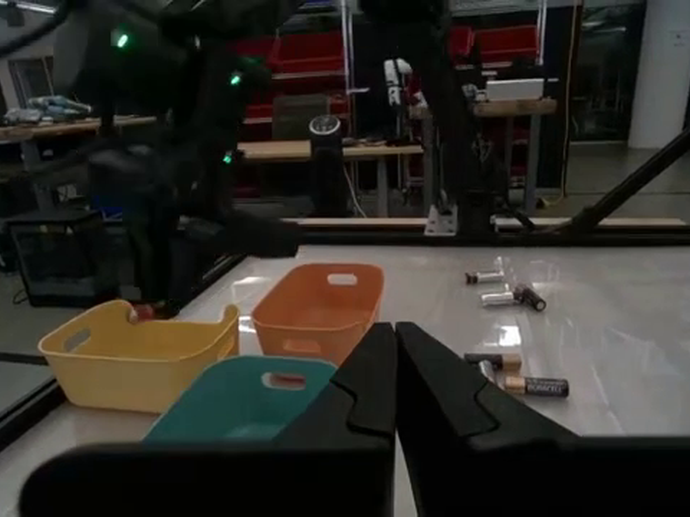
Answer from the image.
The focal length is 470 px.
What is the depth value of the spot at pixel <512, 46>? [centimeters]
376.8 centimeters
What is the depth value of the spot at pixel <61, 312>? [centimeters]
270.9 centimeters
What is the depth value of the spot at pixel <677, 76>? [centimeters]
400.5 centimeters
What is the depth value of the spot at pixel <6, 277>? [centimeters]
333.1 centimeters
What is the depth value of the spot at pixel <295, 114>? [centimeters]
355.4 centimeters
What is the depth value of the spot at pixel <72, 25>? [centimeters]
29.5 centimeters
